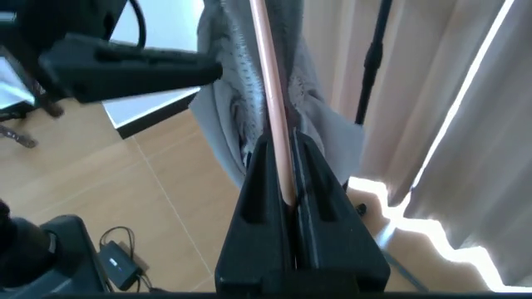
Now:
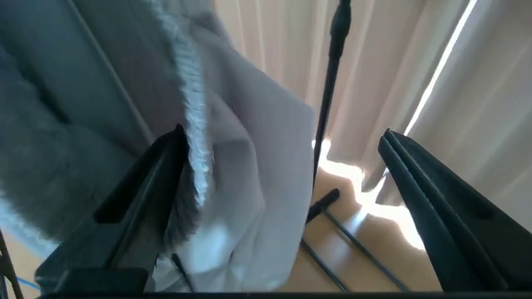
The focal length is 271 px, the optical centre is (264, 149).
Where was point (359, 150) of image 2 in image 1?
[383, 167]
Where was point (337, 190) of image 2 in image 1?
[363, 205]
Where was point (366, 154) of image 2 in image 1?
[391, 171]
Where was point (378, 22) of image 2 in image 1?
[402, 51]
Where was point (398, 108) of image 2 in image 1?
[423, 127]
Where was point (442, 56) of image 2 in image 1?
[464, 80]
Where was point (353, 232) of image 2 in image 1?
[382, 247]
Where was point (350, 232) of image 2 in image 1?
[379, 246]
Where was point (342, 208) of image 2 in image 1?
[369, 222]
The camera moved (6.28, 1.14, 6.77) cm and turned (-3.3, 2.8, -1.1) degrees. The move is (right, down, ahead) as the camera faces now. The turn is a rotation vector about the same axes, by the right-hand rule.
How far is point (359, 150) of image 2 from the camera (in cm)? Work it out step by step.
In image 1: (383, 167)
Lens distortion: small
Corrected for the turn = (383, 167) rotated by (3.3, -2.8, 1.1) degrees = (367, 153)
Shift in x = 367 - 359 = 8 px, too small to triangulate
Depth ≈ 102.2 cm
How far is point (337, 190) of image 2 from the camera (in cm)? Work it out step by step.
In image 1: (363, 205)
Lens distortion: small
Corrected for the turn = (363, 205) rotated by (3.3, -2.8, 1.1) degrees = (346, 190)
Shift in x = 346 - 337 = 9 px, too small to triangulate
Depth ≈ 108.5 cm
